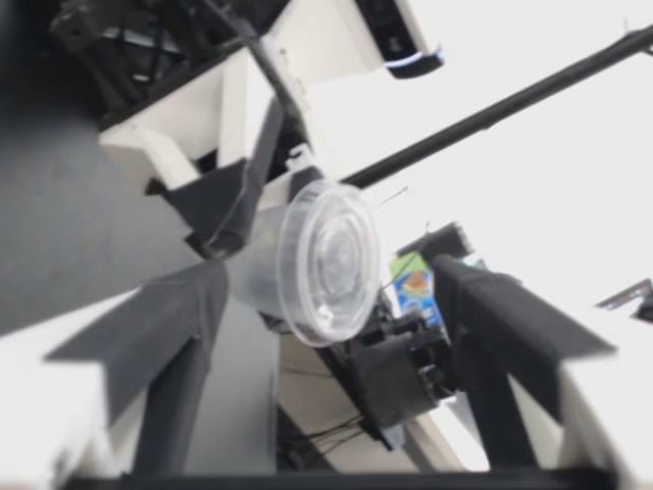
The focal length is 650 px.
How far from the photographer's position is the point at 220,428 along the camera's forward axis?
0.455 meters

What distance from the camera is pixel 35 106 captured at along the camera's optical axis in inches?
16.27

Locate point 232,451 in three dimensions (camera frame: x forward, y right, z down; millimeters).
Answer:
(454, -80, 147)

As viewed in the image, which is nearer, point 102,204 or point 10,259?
point 10,259

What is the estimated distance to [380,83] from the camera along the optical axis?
0.830 meters

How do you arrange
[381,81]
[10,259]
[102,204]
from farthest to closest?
[381,81]
[102,204]
[10,259]

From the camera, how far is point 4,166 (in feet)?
1.188

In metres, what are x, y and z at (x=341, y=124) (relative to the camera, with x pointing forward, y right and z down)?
(0.840, -0.007, -0.152)

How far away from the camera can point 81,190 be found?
42.1 centimetres

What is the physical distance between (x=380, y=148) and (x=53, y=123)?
0.497 meters

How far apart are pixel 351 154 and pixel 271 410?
41.2 centimetres

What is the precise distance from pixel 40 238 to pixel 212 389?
166mm

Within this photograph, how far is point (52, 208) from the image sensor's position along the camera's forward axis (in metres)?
0.386

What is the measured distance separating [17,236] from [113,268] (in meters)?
0.076

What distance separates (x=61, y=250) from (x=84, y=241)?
25 mm

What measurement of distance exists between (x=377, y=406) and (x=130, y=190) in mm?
418

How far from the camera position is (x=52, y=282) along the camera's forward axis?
0.358 metres

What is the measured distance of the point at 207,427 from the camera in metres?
0.439

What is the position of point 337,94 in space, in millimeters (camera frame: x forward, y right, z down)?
(828, -12, -187)

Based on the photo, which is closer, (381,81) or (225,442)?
(225,442)

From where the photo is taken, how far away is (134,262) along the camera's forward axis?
44.3 centimetres

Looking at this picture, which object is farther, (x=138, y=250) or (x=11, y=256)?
(x=138, y=250)

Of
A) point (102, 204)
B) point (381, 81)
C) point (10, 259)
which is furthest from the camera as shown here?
point (381, 81)
